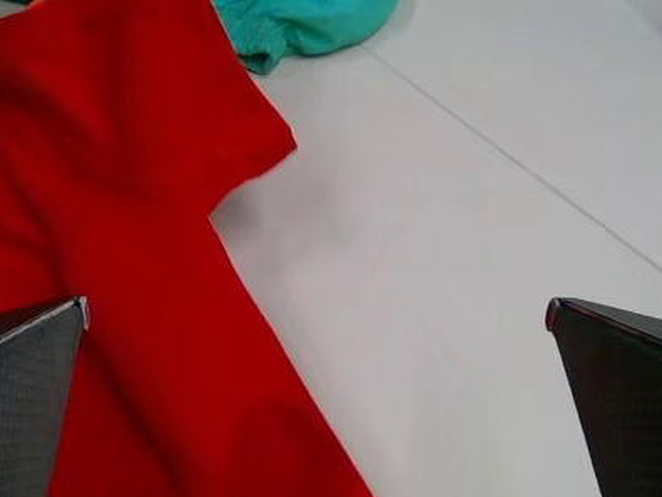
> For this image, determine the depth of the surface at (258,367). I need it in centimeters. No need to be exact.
21 cm
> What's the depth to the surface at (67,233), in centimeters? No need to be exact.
22 cm
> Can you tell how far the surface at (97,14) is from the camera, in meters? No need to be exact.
0.25 m
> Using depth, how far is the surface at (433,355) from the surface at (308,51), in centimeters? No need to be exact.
22 cm
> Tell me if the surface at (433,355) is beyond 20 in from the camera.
No
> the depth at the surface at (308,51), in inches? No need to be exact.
15 in
